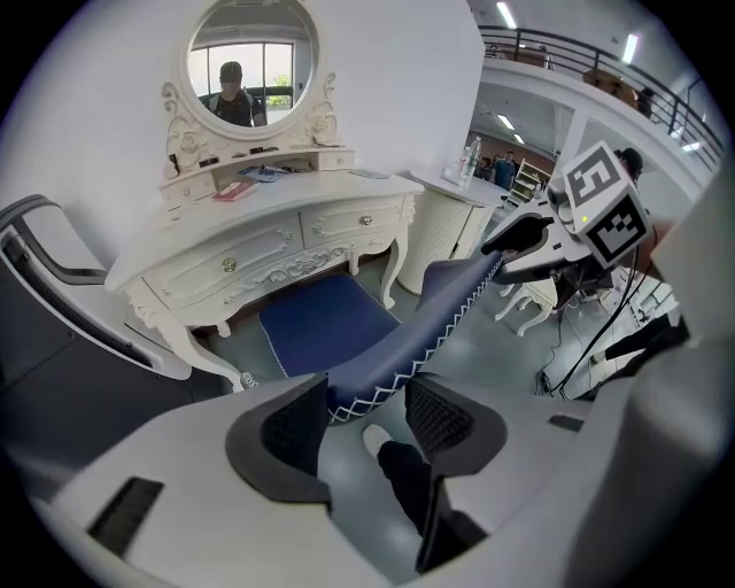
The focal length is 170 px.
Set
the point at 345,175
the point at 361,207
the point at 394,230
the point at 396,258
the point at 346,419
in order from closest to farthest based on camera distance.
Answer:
1. the point at 346,419
2. the point at 361,207
3. the point at 345,175
4. the point at 394,230
5. the point at 396,258

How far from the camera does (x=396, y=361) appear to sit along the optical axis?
0.086 m

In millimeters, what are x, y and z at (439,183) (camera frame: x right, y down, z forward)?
(360, -537, 733)

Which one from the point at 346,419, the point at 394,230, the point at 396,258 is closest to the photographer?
the point at 346,419

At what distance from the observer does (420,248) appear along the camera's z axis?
1006mm

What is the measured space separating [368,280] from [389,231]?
688 mm

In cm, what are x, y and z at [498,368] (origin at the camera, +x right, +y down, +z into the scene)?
(85.8, 49.2, 90.5)

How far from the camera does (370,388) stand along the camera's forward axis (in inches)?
3.09

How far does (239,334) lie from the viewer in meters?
0.886

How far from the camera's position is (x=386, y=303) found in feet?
3.611

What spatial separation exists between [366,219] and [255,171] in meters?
0.432

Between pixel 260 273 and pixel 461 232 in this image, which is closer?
pixel 260 273

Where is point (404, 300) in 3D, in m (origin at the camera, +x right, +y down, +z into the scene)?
(0.274, 0.059, 1.203)

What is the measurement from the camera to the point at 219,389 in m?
0.614

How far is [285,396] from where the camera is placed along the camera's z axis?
0.199 ft

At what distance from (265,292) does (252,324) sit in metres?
0.217

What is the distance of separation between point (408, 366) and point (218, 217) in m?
0.442

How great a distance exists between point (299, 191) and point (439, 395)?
0.516m

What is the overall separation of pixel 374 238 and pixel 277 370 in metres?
0.802

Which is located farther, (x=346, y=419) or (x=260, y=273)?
(x=260, y=273)

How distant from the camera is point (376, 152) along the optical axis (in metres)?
0.790

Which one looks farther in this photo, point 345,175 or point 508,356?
point 508,356

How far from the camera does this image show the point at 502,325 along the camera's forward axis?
1122 millimetres
